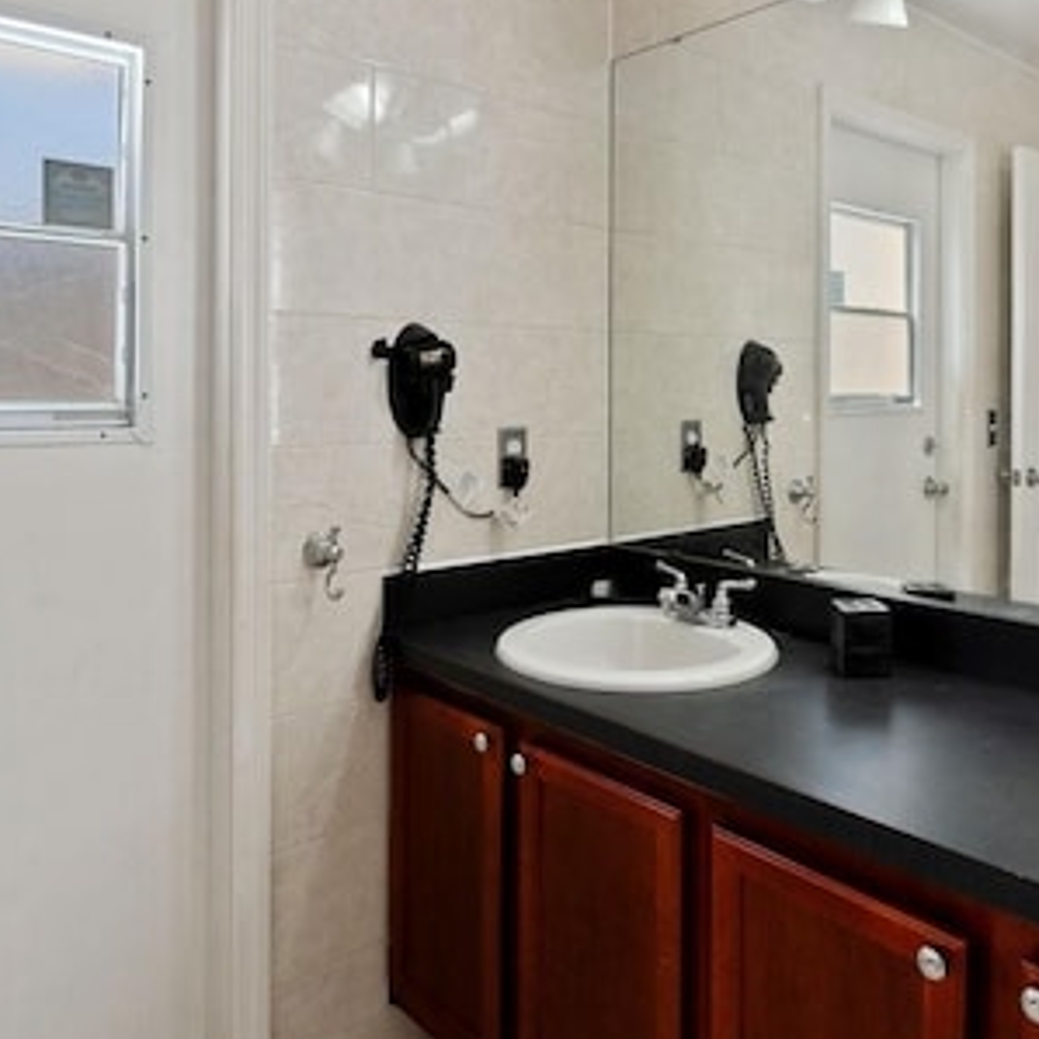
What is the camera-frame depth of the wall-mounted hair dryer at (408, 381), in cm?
180.9
